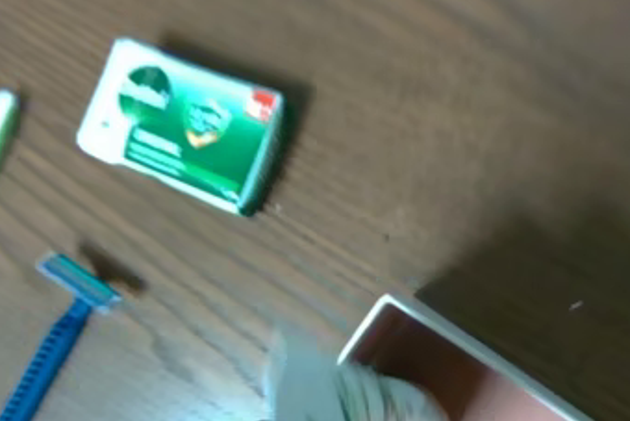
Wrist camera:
I'm about to grab the green-and-white Dettol soap packet at x=180, y=123. How wide is it? Report lengths in centimetres. Tell me briefly.
The green-and-white Dettol soap packet at x=180, y=123: about 5.3 cm.

wondering how long the green-and-white Dettol soap packet at x=180, y=123 is
Report lengths in centimetres. Tell me briefly.
Looks like 9.0 cm.

